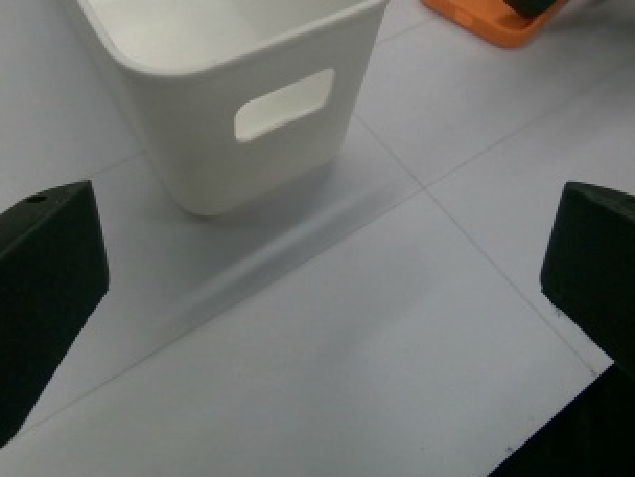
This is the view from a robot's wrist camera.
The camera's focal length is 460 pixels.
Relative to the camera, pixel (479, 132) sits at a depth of 24.5 centimetres.
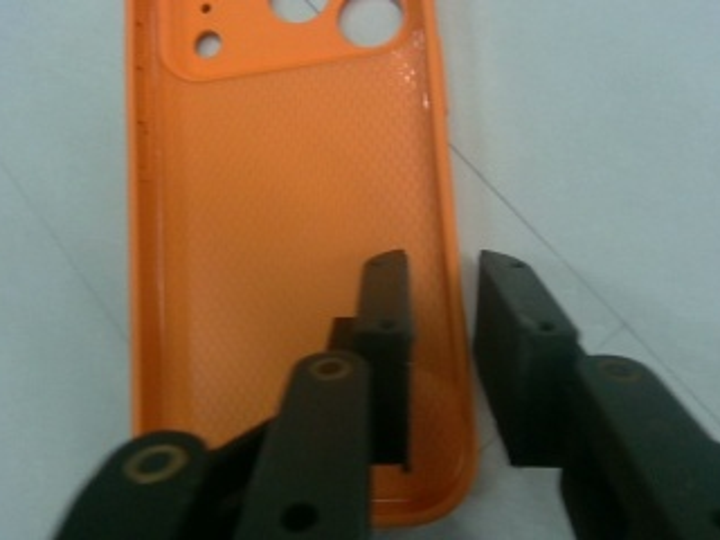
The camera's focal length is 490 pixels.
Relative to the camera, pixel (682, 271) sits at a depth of 10.3 centimetres.
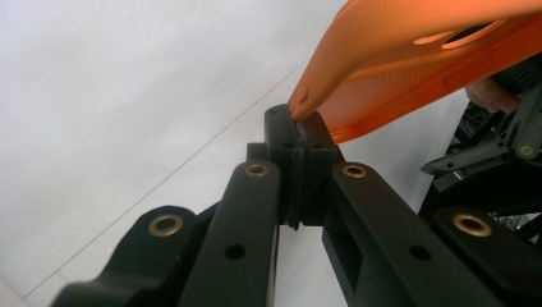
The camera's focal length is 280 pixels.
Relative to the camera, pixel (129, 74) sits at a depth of 22.6 centimetres.
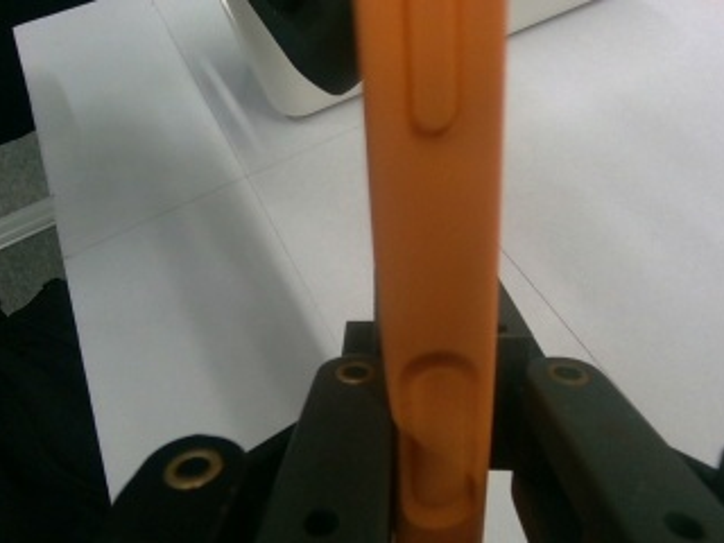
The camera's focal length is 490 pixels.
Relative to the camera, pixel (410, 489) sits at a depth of 6.9 centimetres.
